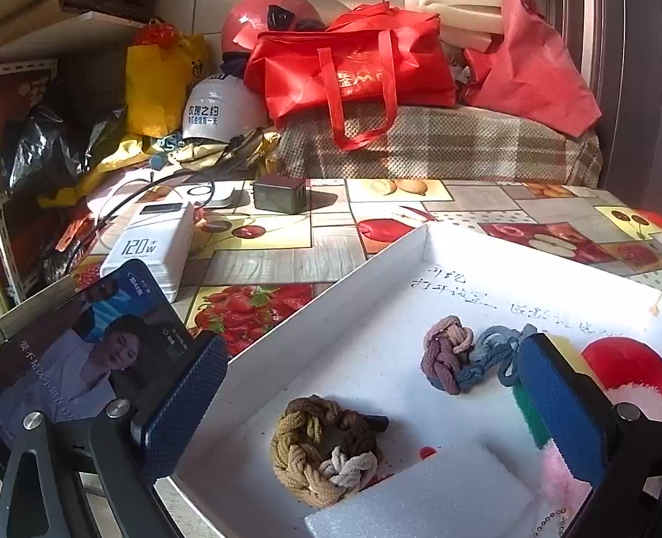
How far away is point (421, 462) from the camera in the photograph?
136 mm

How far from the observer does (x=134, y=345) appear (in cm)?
17.9

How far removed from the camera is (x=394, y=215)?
44.9 centimetres

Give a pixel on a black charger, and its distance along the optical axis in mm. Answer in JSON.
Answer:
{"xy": [280, 194], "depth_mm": 443}

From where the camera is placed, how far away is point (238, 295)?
0.289 m

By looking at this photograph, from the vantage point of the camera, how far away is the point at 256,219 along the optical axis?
0.435 meters

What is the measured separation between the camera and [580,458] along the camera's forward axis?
0.058m

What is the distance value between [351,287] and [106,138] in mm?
748

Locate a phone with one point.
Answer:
(75, 353)

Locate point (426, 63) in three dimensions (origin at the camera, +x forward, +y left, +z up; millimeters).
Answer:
(562, -171, 385)

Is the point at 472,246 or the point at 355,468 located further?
the point at 472,246

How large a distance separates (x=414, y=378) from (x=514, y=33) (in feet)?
2.278

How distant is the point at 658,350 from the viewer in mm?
185

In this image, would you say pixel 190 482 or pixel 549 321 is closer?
pixel 190 482

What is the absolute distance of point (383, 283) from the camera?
27.6 cm

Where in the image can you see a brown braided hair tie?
[320, 450]

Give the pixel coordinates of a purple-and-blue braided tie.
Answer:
(457, 358)

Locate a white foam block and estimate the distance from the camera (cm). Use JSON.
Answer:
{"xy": [423, 518], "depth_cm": 11.2}

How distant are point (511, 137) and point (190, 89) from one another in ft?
2.368

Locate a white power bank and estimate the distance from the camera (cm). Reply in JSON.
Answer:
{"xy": [154, 244], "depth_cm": 28.2}

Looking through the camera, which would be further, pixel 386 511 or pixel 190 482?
pixel 190 482

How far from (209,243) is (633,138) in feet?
3.096

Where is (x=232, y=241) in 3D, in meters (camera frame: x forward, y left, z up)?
(0.376, 0.109, 0.029)
